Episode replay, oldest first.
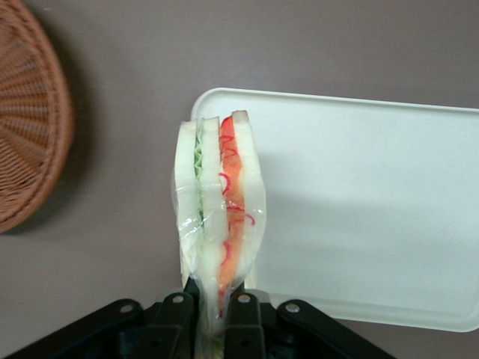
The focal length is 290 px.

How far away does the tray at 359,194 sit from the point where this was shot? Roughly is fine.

0.34 m.

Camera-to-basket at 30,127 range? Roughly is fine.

0.34 m.

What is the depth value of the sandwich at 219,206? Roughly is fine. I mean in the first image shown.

0.14 m.

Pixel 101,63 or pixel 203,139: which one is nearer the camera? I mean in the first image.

Pixel 203,139.

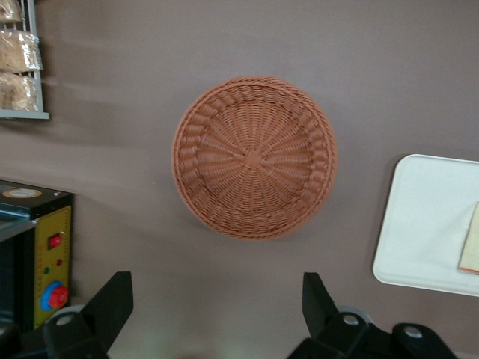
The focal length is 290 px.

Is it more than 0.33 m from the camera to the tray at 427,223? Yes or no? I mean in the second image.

Yes.

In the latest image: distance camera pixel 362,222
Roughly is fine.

0.57 m.

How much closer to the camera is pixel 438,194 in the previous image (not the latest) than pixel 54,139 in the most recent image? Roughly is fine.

0.26 m.

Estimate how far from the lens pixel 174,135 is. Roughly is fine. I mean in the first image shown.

0.35 m.

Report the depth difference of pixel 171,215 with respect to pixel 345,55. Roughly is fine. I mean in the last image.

0.09 m.

